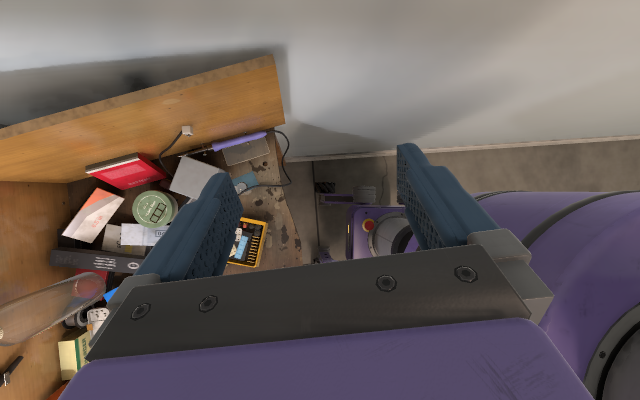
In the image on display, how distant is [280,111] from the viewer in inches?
17.08

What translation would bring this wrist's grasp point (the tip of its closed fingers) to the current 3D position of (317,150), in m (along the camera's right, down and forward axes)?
(-0.007, -0.189, 0.901)

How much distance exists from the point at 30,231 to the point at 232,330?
569mm

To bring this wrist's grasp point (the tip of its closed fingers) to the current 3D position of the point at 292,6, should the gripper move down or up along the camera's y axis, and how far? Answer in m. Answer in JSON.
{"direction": "up", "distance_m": 0.155}

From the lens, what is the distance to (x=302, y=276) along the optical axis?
0.215ft

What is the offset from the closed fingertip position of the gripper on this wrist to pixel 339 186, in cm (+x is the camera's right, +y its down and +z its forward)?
(10.1, -5.5, 114.7)

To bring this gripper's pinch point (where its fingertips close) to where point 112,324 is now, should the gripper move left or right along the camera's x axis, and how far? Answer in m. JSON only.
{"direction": "left", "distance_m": 0.047}

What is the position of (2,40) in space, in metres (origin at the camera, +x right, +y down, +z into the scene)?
(-0.292, -0.147, 0.239)

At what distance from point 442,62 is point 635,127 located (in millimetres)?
1373

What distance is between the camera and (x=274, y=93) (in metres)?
0.352

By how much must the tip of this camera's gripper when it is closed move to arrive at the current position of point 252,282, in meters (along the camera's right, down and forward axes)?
(-0.014, 0.033, -0.086)

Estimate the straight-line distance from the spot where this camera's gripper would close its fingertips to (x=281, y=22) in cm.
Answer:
18.2

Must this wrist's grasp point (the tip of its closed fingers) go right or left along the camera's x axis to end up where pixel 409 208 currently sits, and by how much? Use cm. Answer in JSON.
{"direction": "right", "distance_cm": 4.8}

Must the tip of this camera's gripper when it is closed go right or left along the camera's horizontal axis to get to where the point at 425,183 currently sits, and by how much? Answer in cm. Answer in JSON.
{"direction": "right", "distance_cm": 4.7}

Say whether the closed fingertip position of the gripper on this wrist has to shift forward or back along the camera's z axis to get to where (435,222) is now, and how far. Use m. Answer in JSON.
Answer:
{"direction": "back", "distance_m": 0.063}

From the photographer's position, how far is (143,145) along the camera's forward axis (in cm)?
40.5

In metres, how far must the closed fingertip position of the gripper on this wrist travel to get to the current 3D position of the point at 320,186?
1.049

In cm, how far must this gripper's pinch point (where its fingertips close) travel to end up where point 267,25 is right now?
18.6

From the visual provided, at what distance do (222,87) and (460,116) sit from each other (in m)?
0.604

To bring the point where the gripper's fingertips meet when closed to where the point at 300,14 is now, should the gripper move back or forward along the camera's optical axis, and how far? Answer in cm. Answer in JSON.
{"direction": "forward", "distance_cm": 8.2}
